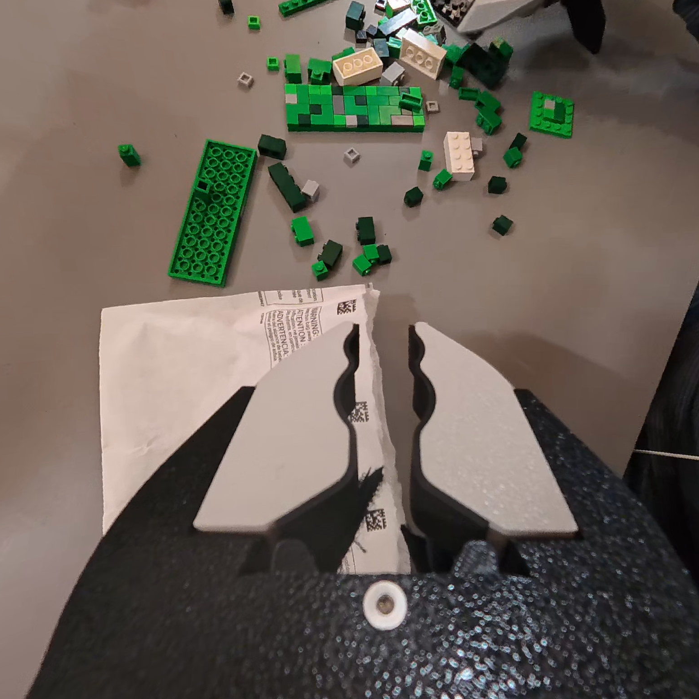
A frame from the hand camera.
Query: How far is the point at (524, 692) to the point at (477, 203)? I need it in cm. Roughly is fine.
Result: 27 centimetres
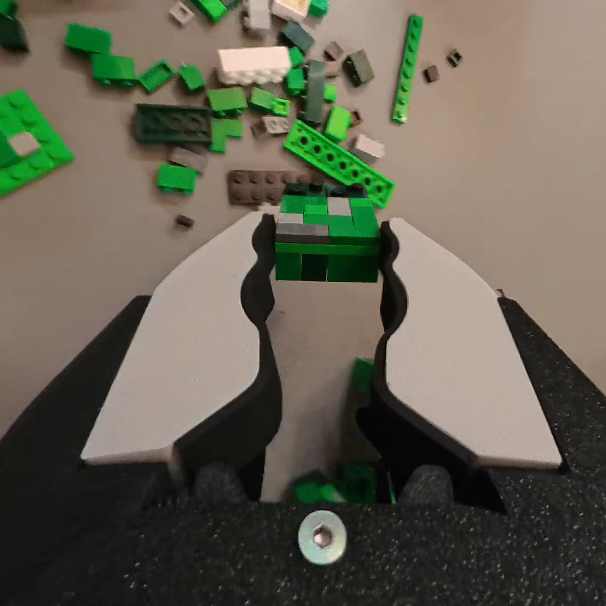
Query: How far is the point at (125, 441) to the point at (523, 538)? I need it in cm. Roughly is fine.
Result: 6 centimetres
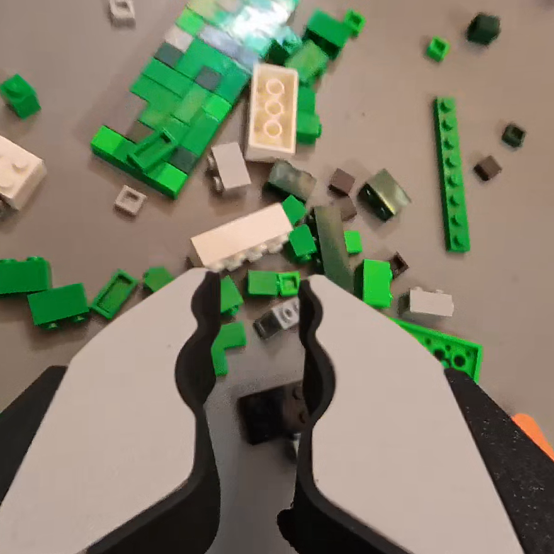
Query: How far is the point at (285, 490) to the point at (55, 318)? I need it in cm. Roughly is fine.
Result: 9 centimetres
